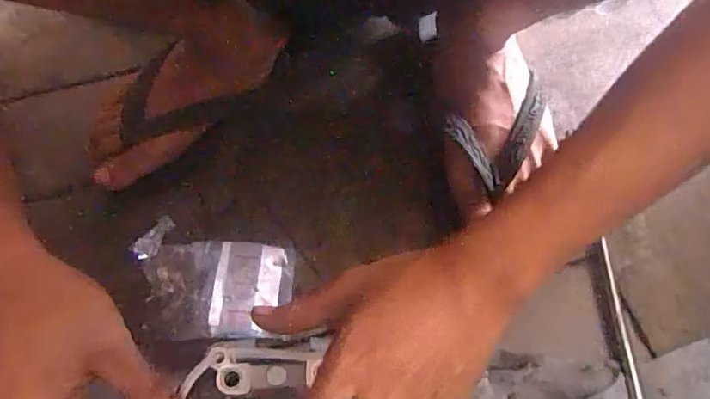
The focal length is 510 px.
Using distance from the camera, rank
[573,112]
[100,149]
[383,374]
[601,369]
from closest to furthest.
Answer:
[383,374] < [601,369] < [100,149] < [573,112]

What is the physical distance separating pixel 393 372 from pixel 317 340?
0.342 ft

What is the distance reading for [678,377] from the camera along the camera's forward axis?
360 mm

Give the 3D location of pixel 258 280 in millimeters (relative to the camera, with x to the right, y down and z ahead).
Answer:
(-75, 63, 400)

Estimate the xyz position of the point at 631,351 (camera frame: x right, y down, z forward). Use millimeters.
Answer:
(199, 109, 369)

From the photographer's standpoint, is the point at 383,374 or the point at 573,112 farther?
the point at 573,112

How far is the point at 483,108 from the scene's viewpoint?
1.310 ft

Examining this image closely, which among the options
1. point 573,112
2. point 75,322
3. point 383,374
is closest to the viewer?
point 383,374

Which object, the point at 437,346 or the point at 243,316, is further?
the point at 243,316

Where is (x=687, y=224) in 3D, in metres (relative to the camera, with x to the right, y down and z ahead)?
(0.275, 0.021, 0.424)

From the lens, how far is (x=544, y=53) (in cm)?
51.1

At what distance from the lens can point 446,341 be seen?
0.252 meters

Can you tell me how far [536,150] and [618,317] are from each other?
139mm

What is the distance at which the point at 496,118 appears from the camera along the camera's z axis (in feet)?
1.308

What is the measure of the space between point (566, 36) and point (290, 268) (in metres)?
0.355

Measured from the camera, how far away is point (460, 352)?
0.254 meters

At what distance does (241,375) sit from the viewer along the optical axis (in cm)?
28.2

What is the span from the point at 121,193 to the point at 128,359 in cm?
19.3

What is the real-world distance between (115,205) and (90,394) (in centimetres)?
20.2

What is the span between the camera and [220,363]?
11.29 inches

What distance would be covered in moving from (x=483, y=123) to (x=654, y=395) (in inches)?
8.89

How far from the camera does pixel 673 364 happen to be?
0.365 m

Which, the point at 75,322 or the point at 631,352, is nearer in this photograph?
the point at 75,322
